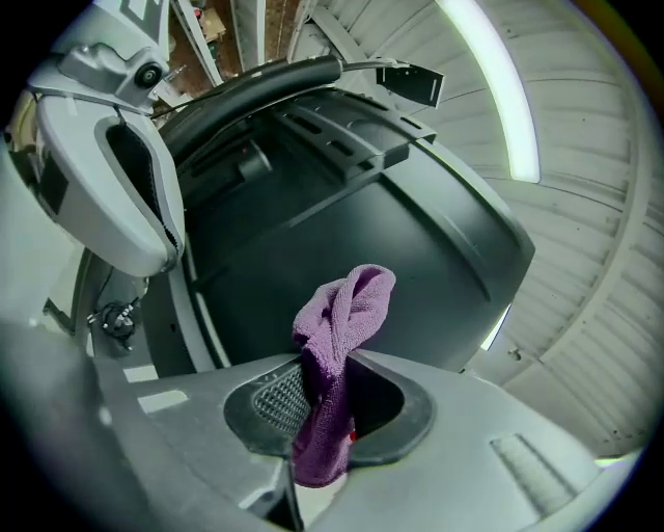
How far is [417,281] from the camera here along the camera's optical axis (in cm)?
16.6

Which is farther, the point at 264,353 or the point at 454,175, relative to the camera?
the point at 454,175

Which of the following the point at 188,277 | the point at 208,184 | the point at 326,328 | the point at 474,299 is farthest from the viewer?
the point at 208,184

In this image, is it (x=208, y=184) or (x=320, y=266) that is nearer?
(x=320, y=266)

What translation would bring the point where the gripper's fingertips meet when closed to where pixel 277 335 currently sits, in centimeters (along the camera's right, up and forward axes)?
(-5.4, -2.0, 5.4)

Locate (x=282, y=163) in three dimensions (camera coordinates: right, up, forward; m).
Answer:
(-0.087, 0.181, 0.237)

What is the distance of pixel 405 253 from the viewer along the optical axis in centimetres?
17.7

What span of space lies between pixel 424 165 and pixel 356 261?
224 millimetres

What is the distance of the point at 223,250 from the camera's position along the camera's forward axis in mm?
196

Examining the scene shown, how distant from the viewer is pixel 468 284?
0.160m

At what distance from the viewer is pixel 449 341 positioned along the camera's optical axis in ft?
0.471

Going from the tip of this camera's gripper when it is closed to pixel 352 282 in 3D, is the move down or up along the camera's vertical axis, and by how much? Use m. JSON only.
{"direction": "up", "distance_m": 0.042}

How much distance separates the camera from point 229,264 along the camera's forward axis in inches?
7.43

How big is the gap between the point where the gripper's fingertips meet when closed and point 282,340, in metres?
0.075

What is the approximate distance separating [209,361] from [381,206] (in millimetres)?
302

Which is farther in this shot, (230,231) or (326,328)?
(230,231)

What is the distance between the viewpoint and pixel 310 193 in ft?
0.696

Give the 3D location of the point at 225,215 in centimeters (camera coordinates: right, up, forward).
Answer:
(-16.8, 8.3, 21.3)

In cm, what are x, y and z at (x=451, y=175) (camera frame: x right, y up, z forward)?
(21.5, 16.8, 22.0)

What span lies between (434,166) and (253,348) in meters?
0.391

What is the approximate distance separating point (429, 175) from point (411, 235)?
0.135m

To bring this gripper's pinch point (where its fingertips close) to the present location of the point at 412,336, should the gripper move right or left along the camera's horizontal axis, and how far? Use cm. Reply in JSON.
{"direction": "right", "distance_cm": 9.1}

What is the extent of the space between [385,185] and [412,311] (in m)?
0.176

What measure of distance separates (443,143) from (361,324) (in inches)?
74.65

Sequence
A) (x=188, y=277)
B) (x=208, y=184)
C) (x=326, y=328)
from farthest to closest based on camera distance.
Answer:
(x=208, y=184), (x=188, y=277), (x=326, y=328)

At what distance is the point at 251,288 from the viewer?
0.582 ft

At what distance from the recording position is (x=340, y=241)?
0.186 meters
